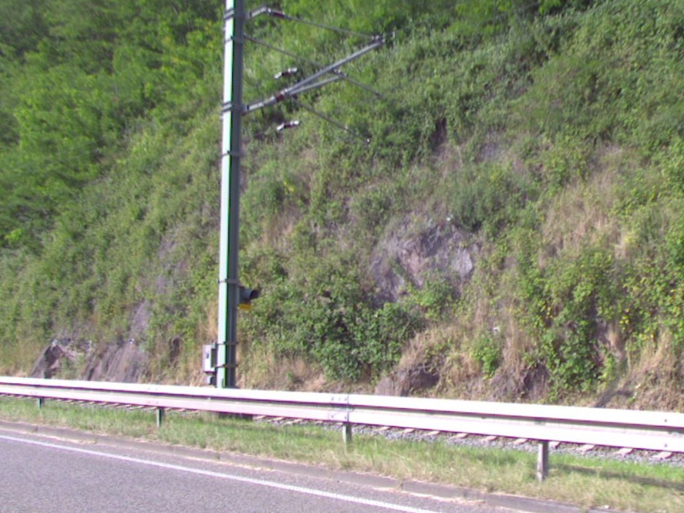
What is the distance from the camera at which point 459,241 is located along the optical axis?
68.3ft

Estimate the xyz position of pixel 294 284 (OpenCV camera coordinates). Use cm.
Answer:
(-137, 83, 2326)

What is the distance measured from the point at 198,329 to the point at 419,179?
8.93 meters

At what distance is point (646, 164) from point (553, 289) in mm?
3893

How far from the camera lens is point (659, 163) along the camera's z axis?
57.1 ft

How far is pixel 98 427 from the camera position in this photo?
38.8ft

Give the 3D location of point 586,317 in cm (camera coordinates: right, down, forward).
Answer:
(547, 131, 1671)

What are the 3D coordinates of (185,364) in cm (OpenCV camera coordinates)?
(-529, 362, 2673)

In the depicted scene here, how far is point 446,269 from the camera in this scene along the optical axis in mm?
21063

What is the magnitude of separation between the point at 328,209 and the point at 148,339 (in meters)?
8.51

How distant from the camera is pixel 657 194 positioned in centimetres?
1684

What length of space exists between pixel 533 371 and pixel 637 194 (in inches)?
183

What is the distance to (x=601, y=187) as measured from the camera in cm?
1824

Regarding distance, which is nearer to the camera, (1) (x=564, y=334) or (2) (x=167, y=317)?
(1) (x=564, y=334)

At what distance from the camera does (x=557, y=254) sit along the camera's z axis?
18105 millimetres

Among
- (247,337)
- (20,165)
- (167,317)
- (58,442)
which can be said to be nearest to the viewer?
(58,442)

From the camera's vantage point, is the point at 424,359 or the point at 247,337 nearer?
the point at 424,359

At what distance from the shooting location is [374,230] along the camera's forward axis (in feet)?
75.1

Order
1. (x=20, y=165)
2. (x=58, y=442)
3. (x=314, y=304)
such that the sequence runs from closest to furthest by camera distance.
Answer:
(x=58, y=442), (x=314, y=304), (x=20, y=165)

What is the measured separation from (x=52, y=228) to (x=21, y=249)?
1773 millimetres

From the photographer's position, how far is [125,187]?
34601mm

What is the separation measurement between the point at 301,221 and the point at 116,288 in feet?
32.9

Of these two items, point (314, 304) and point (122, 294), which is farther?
point (122, 294)
